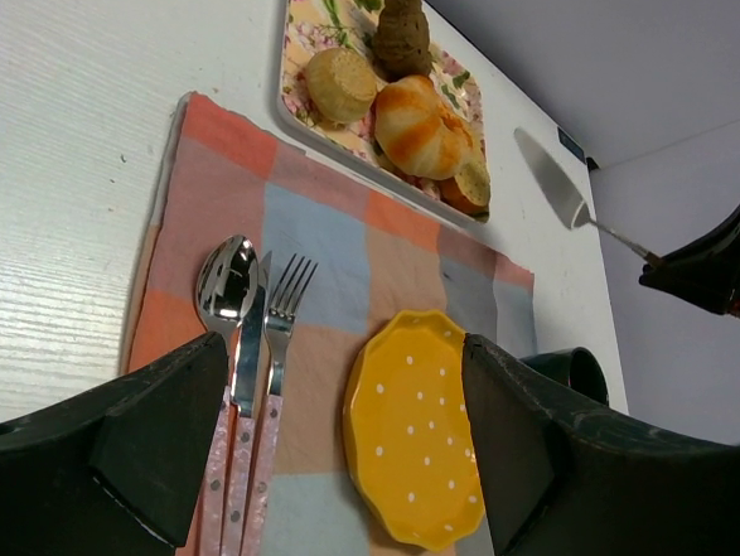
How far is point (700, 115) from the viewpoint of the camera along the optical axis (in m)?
0.83

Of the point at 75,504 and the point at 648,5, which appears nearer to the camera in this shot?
the point at 75,504

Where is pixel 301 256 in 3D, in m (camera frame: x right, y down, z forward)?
(-0.052, -0.016, 0.381)

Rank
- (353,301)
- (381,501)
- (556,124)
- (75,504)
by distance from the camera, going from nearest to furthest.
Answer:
(75,504) → (381,501) → (353,301) → (556,124)

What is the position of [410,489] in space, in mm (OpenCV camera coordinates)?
(33, 171, 396)

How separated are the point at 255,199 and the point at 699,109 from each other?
799mm

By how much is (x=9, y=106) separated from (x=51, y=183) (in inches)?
1.80

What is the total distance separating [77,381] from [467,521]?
12.78 inches

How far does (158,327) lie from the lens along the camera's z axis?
286 mm

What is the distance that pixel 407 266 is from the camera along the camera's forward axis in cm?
46.8

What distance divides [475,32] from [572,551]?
771mm

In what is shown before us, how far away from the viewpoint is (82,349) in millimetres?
261

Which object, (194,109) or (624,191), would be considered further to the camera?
(624,191)

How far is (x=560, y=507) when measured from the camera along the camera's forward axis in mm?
77

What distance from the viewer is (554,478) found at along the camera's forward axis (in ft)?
0.26

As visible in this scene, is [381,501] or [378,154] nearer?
[381,501]

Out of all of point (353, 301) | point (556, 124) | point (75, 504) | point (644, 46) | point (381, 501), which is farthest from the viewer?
point (556, 124)

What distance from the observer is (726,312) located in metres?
0.47

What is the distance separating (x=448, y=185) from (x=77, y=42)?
352mm

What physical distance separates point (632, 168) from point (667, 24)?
30.5 centimetres

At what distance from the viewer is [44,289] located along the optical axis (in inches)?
10.09

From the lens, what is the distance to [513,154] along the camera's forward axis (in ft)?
2.34

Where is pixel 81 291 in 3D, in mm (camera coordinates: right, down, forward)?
(-160, 8, 268)
